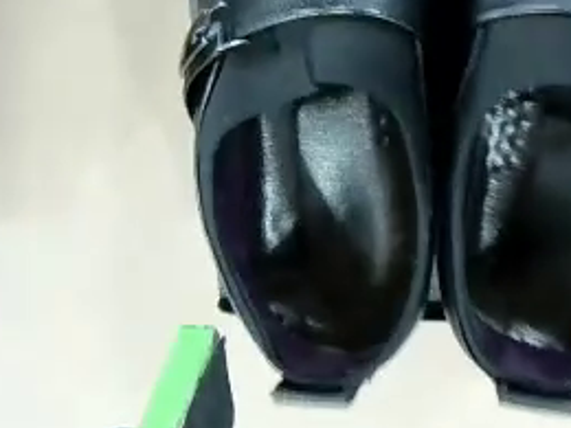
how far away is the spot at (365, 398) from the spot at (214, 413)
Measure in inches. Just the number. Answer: 10.5
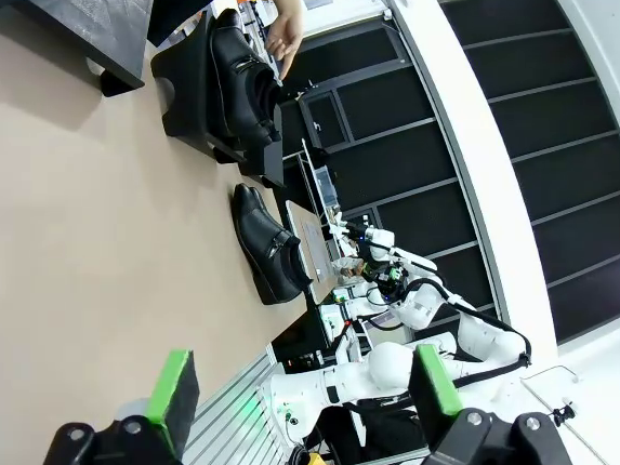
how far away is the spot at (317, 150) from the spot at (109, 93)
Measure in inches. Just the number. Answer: 175.7
